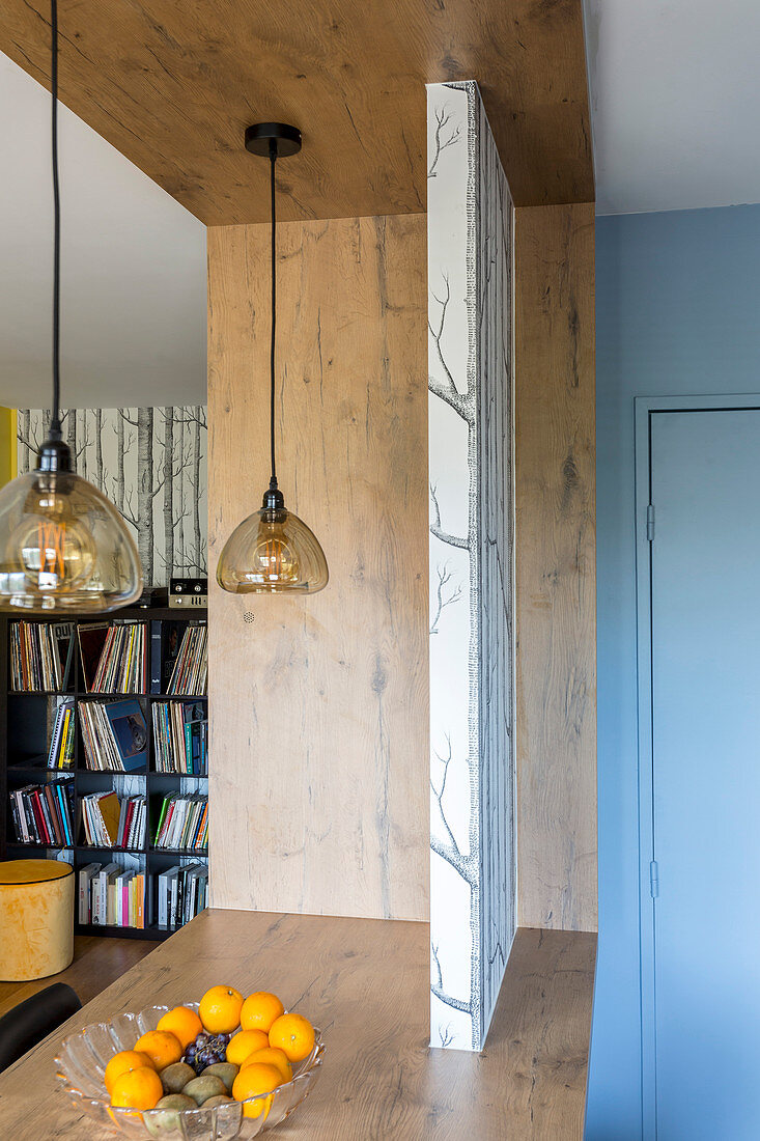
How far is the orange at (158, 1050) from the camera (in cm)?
127.9
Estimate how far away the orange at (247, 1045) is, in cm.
127.2
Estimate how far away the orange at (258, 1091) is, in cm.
118.5
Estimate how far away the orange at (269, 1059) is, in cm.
123.5
